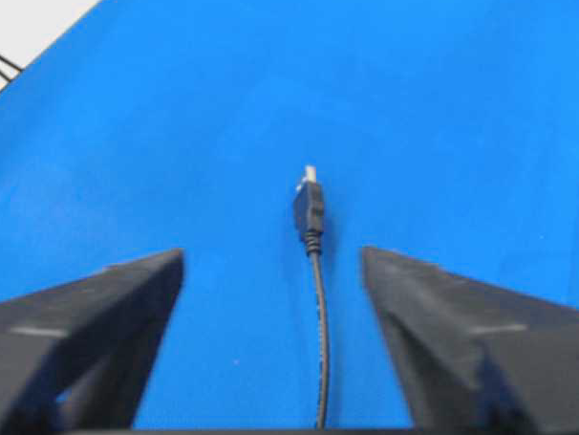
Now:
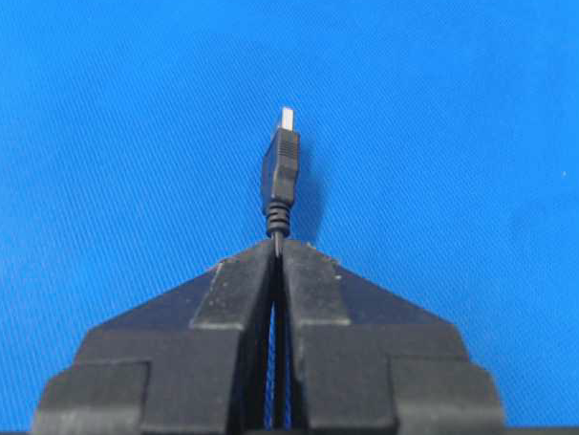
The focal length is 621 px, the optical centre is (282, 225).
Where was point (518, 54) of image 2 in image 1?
[519, 147]
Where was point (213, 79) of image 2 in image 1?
[293, 145]
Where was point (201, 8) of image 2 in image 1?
[287, 90]
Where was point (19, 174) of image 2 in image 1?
[157, 199]
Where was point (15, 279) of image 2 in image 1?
hidden
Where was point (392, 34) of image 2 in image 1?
[426, 124]
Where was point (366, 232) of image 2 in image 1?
hidden
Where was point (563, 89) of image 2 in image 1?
[550, 177]
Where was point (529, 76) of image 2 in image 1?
[526, 165]
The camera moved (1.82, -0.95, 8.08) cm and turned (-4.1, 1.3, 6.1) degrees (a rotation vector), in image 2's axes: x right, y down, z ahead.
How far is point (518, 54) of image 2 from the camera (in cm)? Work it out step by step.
In image 1: (519, 147)
Lens distortion: small
Without the rotation = (519, 147) rotated by (4.1, -1.3, -6.1) degrees = (494, 78)
Shift in x = 494 − 518 = -24 px
Pixels from centre = 494 − 282 = 212 px
Depth = (focal length × move right − pixels from centre × move ahead) ÷ shift = (621 × 1.82 − 212 × 8.08) ÷ (-24) = (1130.22 − 1712.96) ÷ (-24) = -582.74 ÷ (-24) = 24.3 cm
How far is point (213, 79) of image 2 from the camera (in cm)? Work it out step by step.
In image 1: (293, 145)
Lens distortion: small
Without the rotation = (293, 145) rotated by (4.1, -1.3, -6.1) degrees = (268, 99)
Shift in x = 268 − 213 = 55 px
Pixels from centre = 268 − 282 = -14 px
Depth = (focal length × move right − pixels from centre × move ahead) ÷ shift = (621 × 1.82 − (-14) × 8.08) ÷ 55 = (1130.22 − (-113.12)) ÷ 55 = 1243.34 ÷ 55 = 22.6 cm
